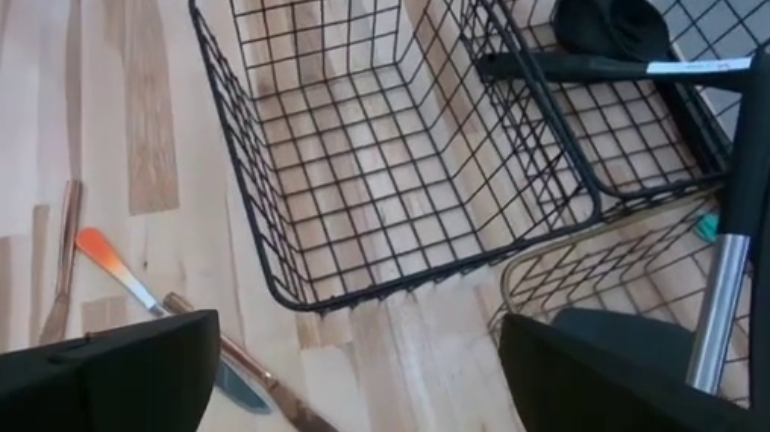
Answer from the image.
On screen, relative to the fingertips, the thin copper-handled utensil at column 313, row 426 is lower.
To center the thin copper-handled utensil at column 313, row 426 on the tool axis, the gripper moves 1.4 cm left and 20.8 cm down.
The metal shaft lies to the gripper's right.
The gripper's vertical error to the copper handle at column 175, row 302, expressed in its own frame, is 13.3 cm down.
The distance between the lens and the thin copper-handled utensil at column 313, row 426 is 38.3 cm.
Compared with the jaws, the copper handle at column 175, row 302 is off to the left.
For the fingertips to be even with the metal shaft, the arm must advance 19.3 cm.
